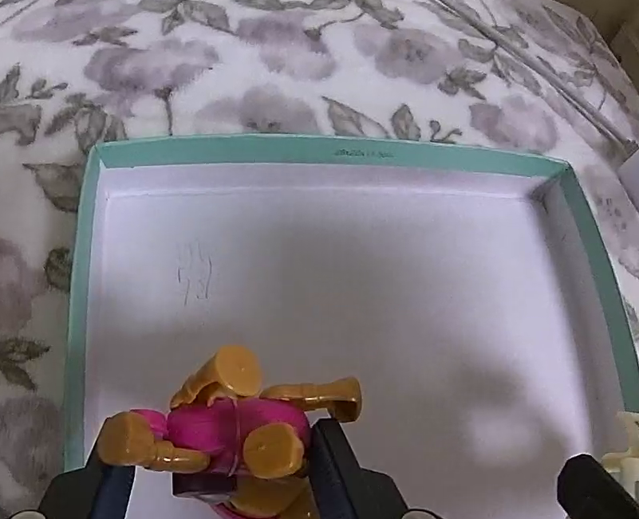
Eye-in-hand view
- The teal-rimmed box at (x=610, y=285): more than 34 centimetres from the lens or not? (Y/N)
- N
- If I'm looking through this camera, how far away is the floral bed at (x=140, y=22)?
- 25.7 centimetres
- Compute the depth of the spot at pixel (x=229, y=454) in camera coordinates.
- 9.6 centimetres
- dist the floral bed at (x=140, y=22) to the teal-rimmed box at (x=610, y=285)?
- 29.2 centimetres
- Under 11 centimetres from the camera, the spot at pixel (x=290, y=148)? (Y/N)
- N
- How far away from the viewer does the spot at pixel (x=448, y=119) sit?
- 26.8 centimetres
